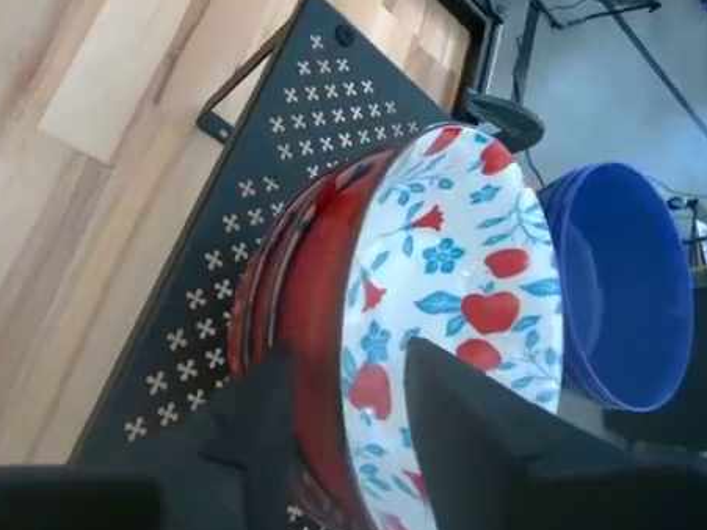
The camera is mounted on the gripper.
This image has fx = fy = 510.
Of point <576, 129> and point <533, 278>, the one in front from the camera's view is point <533, 278>.
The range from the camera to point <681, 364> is 0.263 m.
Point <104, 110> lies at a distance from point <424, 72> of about 0.291 m.
